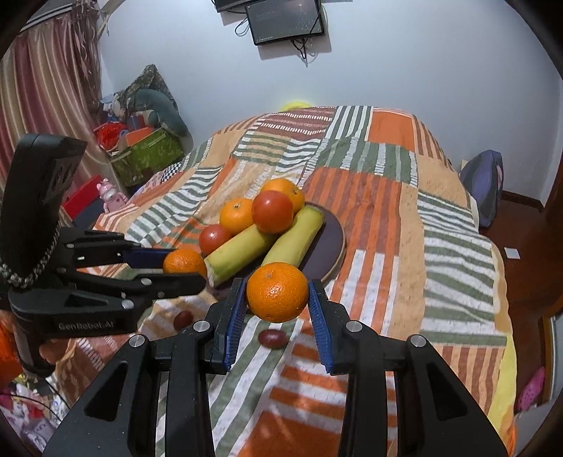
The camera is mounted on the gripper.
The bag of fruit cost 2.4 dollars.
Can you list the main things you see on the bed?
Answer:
Fruit, a dark plate, a striped floral cover
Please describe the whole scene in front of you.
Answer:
A bed with a striped, floral-patterned cover has a dark plate of mixed fruit on it, with more fruit lying nearby. A black gripper reaches in from the left and bottom, with an orange fruit near its fingertips. Around the bed are pale walls, a curtain, a backpack and a pile of belongings.
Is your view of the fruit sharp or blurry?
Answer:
Sharp
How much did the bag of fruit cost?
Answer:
2.4 dollars
distance camera the dark purple plate at column 333, row 243
Answer in cm. A rough figure will do.
Answer:
roughly 25 centimetres
